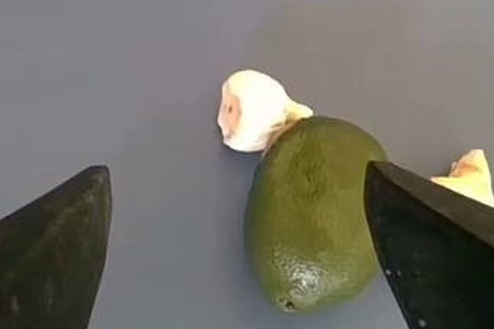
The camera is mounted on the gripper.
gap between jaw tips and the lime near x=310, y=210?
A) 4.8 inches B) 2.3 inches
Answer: B
